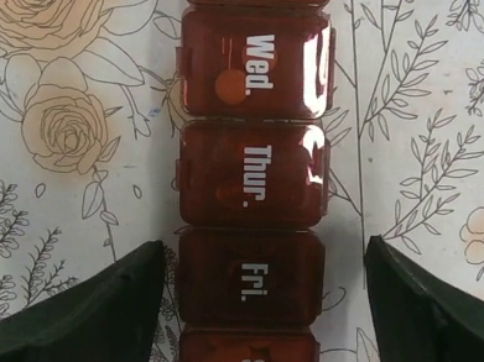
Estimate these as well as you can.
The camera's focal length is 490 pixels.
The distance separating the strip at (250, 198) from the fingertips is 27 mm.
